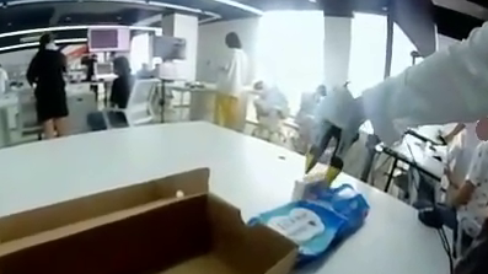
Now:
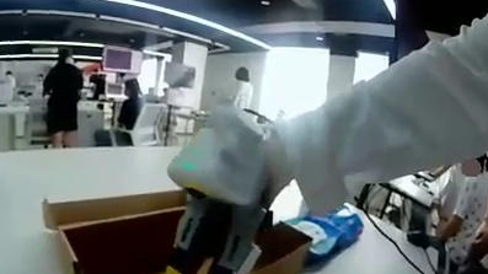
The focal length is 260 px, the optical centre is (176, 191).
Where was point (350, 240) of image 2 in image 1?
[355, 226]
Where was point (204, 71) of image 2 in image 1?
[197, 42]
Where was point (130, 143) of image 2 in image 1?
[125, 122]
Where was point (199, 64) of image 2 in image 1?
[191, 35]
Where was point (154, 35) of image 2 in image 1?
[142, 9]
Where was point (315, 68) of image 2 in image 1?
[309, 30]
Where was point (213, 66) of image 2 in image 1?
[205, 36]
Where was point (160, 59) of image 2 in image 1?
[151, 34]
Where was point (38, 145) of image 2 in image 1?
[31, 136]
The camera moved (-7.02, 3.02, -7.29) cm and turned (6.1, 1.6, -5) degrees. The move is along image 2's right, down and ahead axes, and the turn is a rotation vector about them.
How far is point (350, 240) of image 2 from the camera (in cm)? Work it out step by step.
Same point in image 1: (355, 226)
Lens distortion: too large to triangulate
Depth ≈ 48.6 cm
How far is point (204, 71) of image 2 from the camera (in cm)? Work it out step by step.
Same point in image 1: (197, 42)
Lens distortion: too large to triangulate
Depth ≈ 646.1 cm
